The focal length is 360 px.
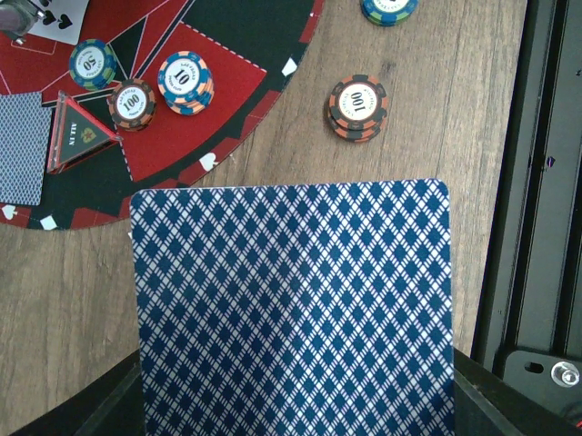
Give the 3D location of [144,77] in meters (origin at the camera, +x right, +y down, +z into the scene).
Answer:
(-0.124, -0.118, 0.291)

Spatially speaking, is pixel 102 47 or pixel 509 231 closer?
pixel 509 231

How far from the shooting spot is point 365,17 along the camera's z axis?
0.869ft

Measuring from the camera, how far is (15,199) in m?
0.307

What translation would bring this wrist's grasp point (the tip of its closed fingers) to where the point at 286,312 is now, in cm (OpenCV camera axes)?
(-0.2, -1.8, -2.8)

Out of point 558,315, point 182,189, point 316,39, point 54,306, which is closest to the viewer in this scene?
point 182,189

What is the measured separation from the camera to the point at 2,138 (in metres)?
0.311

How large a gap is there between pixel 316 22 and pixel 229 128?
0.104 metres

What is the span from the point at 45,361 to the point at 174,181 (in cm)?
18.9

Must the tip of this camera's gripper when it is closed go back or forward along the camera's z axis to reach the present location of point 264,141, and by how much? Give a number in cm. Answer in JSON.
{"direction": "forward", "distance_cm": 17.8}

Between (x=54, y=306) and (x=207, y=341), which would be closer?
(x=207, y=341)

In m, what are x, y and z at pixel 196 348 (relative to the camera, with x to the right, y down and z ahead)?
(-0.019, 0.024, 0.067)

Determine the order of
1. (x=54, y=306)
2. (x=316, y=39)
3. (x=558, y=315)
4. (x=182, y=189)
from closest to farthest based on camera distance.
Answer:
(x=182, y=189)
(x=558, y=315)
(x=316, y=39)
(x=54, y=306)

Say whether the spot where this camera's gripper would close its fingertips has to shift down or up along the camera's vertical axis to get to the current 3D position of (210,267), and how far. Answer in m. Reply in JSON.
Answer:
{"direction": "up", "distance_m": 0.026}

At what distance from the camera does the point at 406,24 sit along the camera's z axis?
0.851 ft

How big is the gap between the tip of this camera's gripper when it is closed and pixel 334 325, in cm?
3.3

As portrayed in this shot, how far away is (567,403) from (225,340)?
25.7 cm

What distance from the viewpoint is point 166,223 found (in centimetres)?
6.6

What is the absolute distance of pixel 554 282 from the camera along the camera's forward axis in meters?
0.235

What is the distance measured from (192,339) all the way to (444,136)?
0.781 ft

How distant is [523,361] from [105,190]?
33.1 cm

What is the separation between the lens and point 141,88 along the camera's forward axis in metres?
0.280

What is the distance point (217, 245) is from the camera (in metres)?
0.067

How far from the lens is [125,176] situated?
290mm

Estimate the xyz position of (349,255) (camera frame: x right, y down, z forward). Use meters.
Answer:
(0.010, 0.007, 0.068)

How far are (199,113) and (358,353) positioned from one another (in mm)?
257

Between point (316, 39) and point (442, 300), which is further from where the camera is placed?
point (316, 39)
